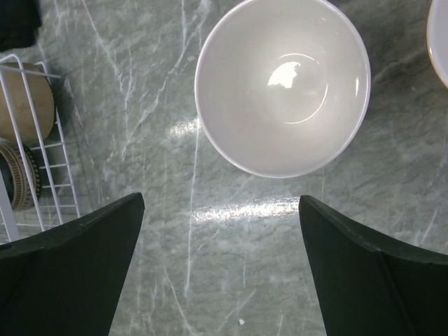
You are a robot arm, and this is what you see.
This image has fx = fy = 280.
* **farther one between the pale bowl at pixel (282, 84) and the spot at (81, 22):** The spot at (81, 22)
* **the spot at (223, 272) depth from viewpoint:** 33.2 centimeters
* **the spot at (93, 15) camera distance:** 33.7 centimeters
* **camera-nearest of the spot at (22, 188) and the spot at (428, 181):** The spot at (428, 181)
